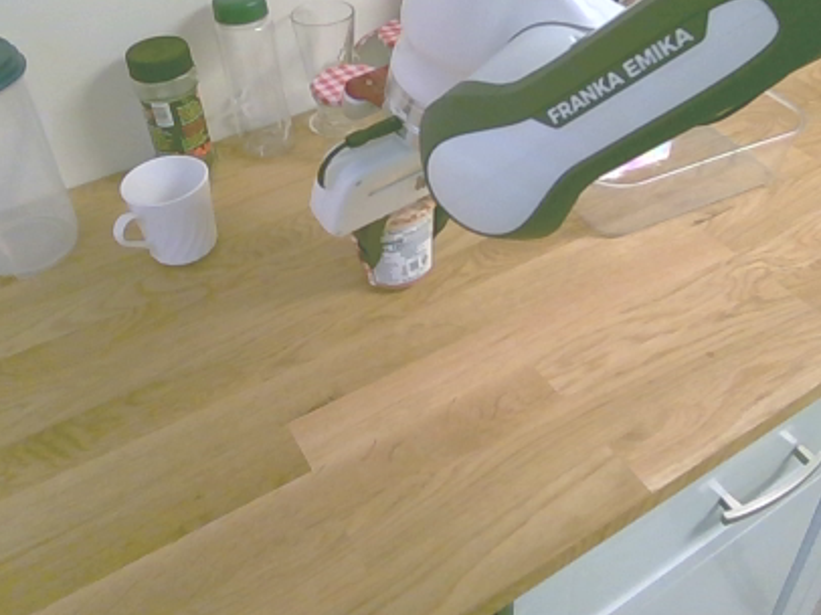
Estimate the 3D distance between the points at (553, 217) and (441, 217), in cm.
30.8
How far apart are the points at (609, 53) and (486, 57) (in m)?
0.154
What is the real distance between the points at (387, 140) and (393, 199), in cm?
6.0
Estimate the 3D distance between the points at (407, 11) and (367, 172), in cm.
12.0
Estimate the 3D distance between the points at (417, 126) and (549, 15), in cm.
13.1
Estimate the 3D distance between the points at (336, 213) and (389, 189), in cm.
4.6
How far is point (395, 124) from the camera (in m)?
0.577
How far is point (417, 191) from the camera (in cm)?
64.2
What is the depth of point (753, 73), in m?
0.337
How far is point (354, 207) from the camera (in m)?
0.597
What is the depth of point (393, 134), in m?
0.584
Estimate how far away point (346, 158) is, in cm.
56.8
